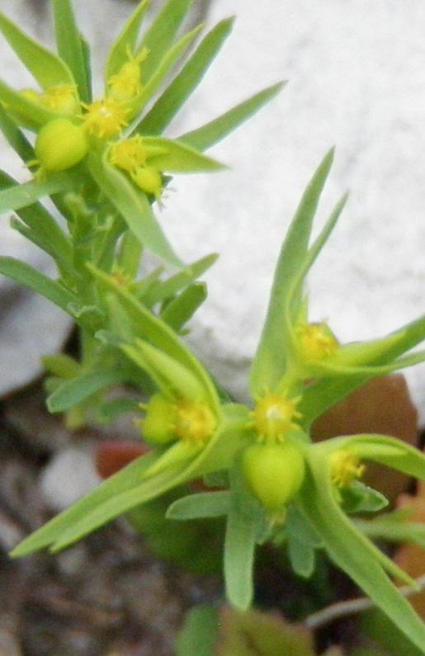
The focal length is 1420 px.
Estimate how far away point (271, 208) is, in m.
0.096
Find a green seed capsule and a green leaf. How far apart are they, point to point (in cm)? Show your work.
Green seed capsule: at (273, 473), depth: about 6.0 cm
Green leaf: at (283, 283), depth: about 6.5 cm
Offset in the image plane: about 0.8 cm
Depth offset = 6.5 - 6.0 = 0.5 cm
Straight-line distance = sqrt(offset in the image plane^2 + depth offset^2) = sqrt(0.8^2 + 0.5^2) = 0.9 cm
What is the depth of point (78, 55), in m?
0.067
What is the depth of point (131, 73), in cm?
6.5
